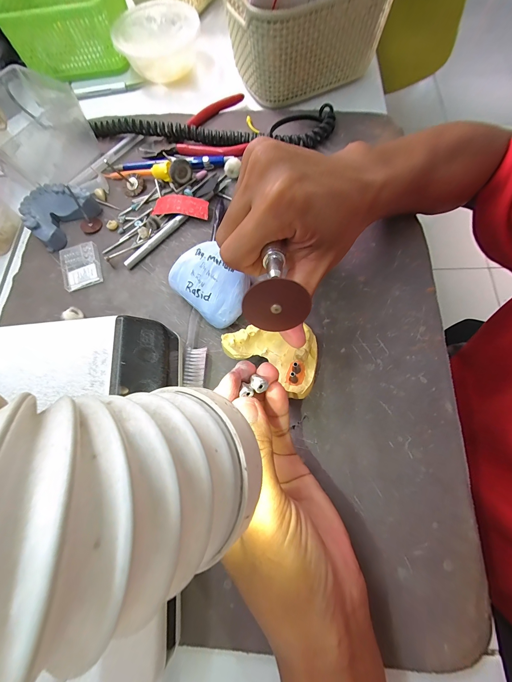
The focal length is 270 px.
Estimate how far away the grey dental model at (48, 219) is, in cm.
27.6
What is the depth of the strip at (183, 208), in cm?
27.5
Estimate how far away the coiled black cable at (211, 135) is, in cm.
30.8
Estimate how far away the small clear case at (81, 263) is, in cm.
26.4
